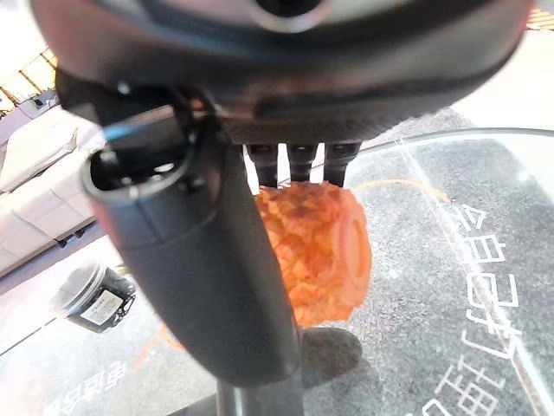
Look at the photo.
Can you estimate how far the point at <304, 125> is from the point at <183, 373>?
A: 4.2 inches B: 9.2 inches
B
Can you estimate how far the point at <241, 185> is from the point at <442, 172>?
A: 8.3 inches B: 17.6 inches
A
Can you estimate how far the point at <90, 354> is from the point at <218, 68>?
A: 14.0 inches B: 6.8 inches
A
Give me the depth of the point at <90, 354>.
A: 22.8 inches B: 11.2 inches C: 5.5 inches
B
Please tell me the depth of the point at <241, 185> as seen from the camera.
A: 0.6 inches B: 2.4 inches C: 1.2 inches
B
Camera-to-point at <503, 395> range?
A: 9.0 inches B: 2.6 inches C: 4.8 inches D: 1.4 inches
C
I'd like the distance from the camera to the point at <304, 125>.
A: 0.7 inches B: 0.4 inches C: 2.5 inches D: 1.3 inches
C
